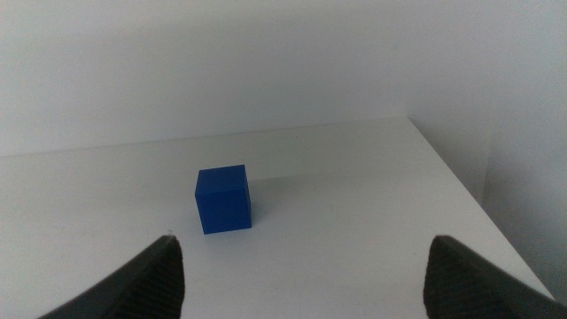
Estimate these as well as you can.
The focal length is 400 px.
Operator: How far must I push the gripper forward so the fingertips line up with the blue cube at pixel (223,199)?
(1) 257 mm (2) 597 mm (3) 392 mm (4) 169 mm
Robot: 1
Operator: Say whether the arm needs to shift left or right to align with the blue cube at pixel (223,199).
(1) left (2) right
Robot: 1
